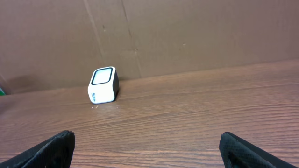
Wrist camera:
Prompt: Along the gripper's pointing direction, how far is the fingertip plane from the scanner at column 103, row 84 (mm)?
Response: Close to 391 millimetres.

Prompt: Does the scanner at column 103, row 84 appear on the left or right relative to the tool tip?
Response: Left, no doubt.

